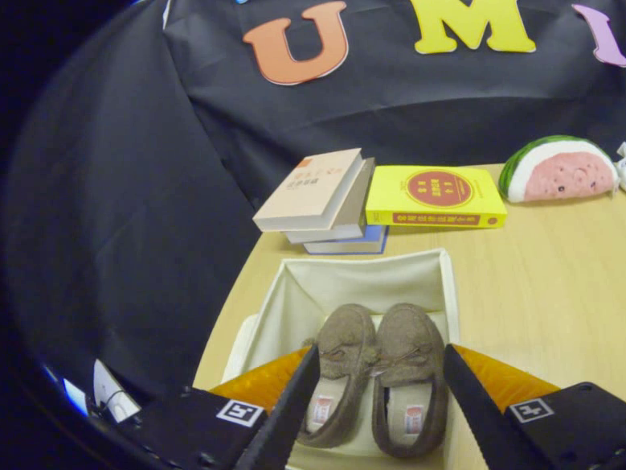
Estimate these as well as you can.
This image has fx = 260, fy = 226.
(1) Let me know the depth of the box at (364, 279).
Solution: 27 cm
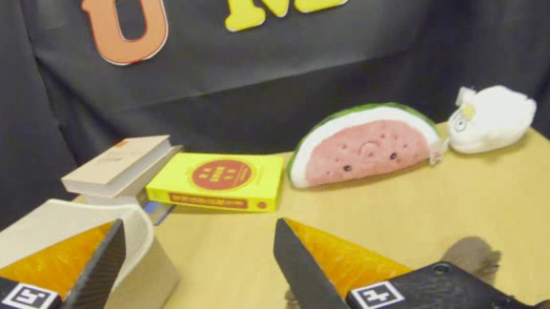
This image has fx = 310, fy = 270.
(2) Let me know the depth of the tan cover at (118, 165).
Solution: 62 cm
